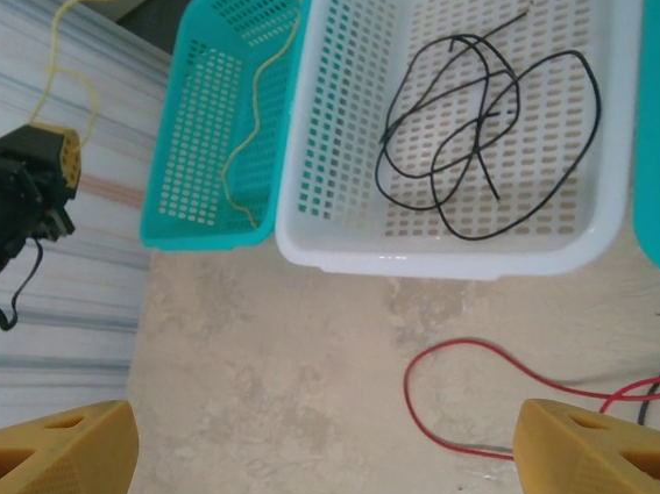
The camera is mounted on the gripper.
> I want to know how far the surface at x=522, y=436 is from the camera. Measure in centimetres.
9.2 centimetres.
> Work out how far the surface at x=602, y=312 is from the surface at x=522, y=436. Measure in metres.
0.277 metres.
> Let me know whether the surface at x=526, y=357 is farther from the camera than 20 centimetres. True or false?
True.
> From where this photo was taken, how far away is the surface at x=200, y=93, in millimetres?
639 millimetres.
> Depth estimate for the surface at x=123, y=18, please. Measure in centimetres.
342.2 centimetres.
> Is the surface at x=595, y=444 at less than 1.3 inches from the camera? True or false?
False.
